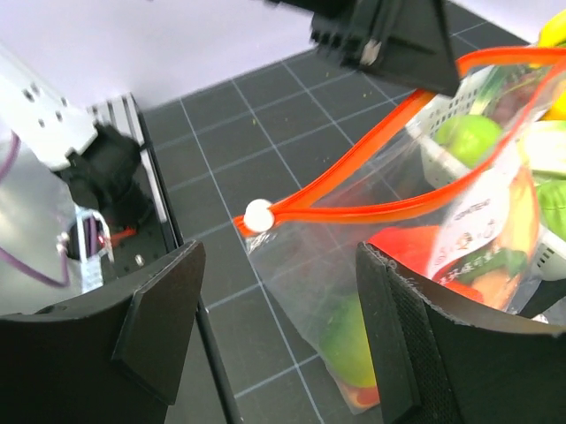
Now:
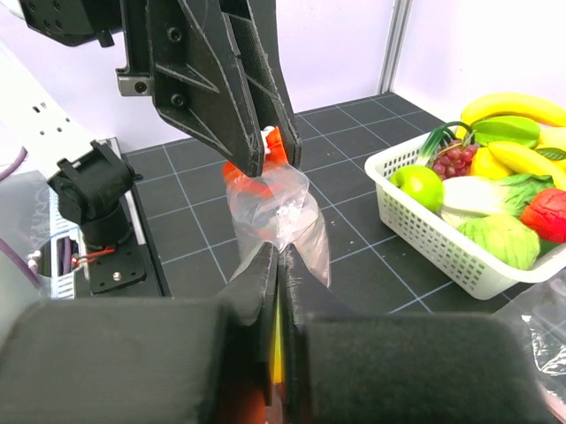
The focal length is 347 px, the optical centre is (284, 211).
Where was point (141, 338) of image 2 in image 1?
on the gripper
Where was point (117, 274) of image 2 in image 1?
[139, 257]
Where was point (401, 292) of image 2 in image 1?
hidden
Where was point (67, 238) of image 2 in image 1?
[92, 218]
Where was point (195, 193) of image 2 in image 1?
[216, 155]
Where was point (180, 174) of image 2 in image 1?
[199, 134]
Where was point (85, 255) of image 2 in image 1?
[108, 237]
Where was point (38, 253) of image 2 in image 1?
[65, 236]
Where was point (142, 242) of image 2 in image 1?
[164, 218]
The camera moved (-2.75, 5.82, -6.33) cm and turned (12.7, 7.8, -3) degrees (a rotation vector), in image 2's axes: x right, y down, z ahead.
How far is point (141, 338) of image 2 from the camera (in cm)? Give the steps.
In image 1: it moves with the camera, so can't triangulate
Depth by eye: about 3.2 cm
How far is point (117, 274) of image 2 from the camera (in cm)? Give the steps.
In image 1: (139, 257)
Lens distortion: small
Without the rotation = (139, 257) rotated by (-12.7, -7.8, 3) degrees = (64, 335)
Disparity in y = 335 - 274 = 61 px
Pixels from centre = 335 - 211 = 124 px
Depth = (focal length * move down - pixels from centre * move ahead) / disparity = (347 * 5.82 - 124 * (-6.33)) / 61 = (2019.54 - (-784.92)) / 61 = 2804.46 / 61 = 46.0 cm
